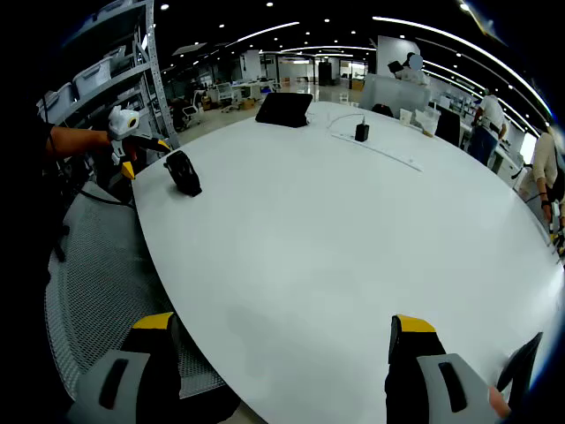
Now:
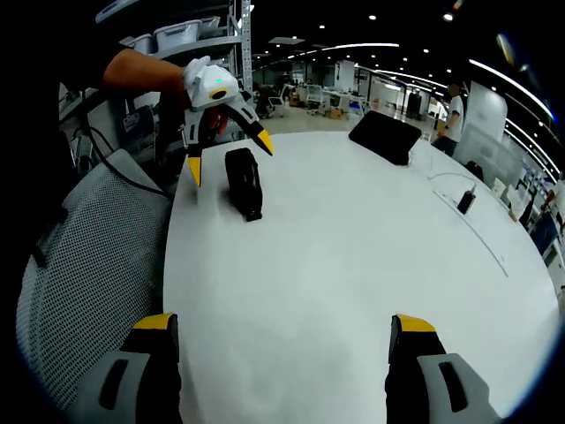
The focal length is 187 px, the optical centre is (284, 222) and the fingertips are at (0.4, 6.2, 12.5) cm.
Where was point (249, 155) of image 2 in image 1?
[182, 154]
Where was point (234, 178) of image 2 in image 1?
[176, 173]
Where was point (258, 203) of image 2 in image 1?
[197, 183]
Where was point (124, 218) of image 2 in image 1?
[106, 223]
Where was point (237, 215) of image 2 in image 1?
[184, 196]
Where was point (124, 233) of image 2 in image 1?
[110, 232]
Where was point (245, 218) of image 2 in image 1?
[191, 196]
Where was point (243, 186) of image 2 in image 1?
[183, 175]
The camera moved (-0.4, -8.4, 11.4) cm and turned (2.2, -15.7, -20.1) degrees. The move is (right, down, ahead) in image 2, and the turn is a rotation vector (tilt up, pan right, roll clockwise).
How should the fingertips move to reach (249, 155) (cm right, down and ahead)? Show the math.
In image 1: (182, 154)
Lens distortion: too large to triangulate
Depth: about 27.3 cm
Right of the camera: about -5.4 cm
Down from the camera: about -10.5 cm
From the fingertips = (right, down, depth) - fingertips = (-5.4, -10.5, 27.3) - (0.4, 6.2, 12.5) = (-5.8, -16.7, 14.8) cm
Between the fingers? no
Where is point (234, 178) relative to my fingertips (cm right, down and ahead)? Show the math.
In image 1: (176, 173)
Lens distortion: too large to triangulate
Depth: about 27.3 cm
Right of the camera: about -7.6 cm
Down from the camera: about -6.7 cm
From the fingertips = (right, down, depth) - fingertips = (-7.6, -6.7, 27.3) - (0.4, 6.2, 12.5) = (-8.0, -12.9, 14.8) cm
Between the fingers? no
